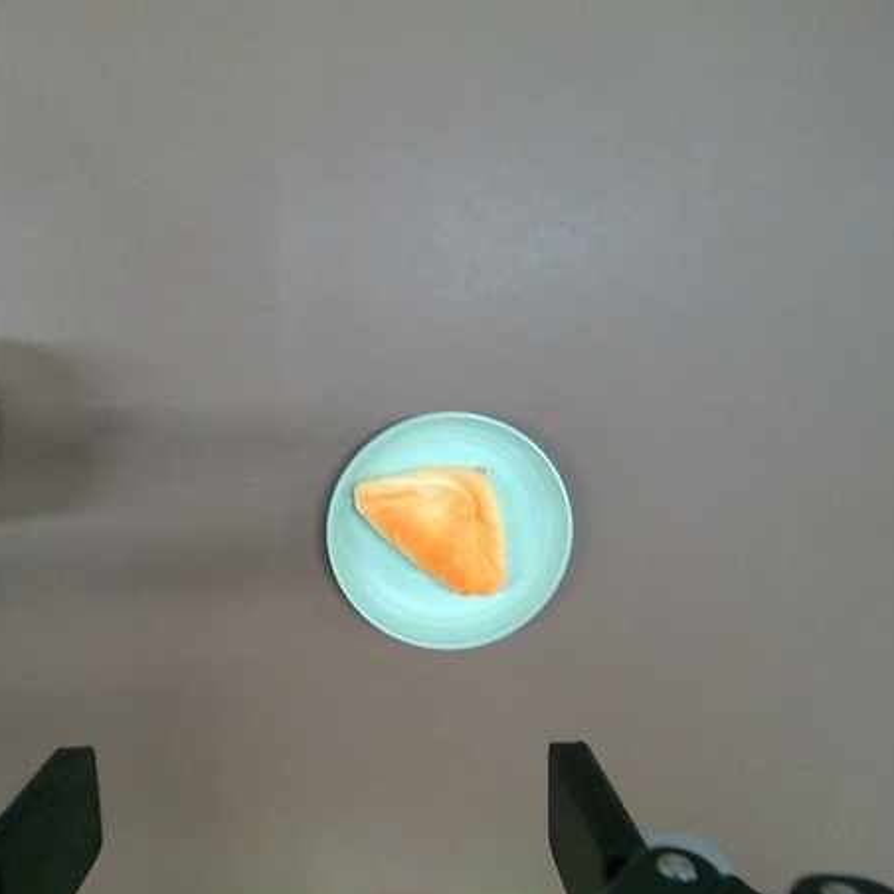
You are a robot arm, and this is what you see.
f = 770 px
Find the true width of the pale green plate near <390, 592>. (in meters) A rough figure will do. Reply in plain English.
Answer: Best guess: 0.20 m.
